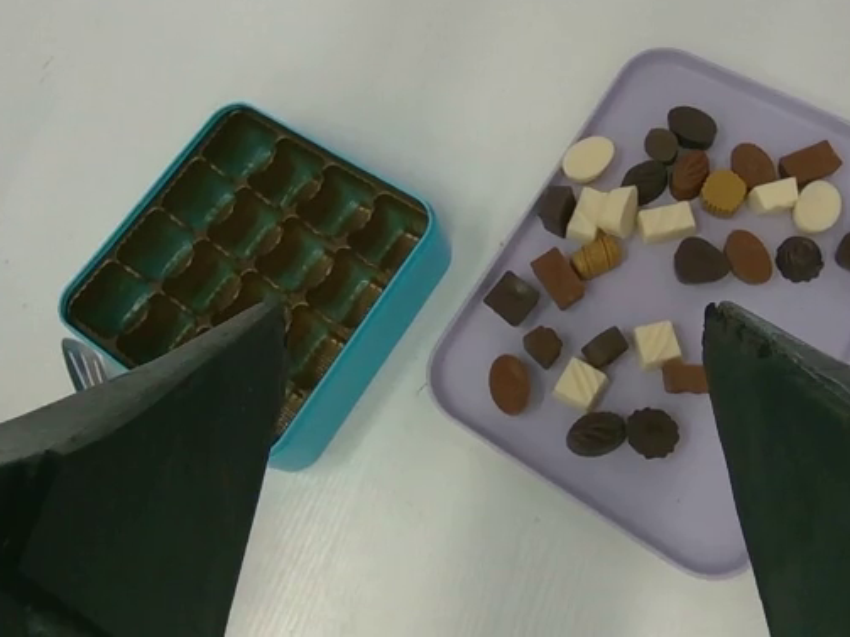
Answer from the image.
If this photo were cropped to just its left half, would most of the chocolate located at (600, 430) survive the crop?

no

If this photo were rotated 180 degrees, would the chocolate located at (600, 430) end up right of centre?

no

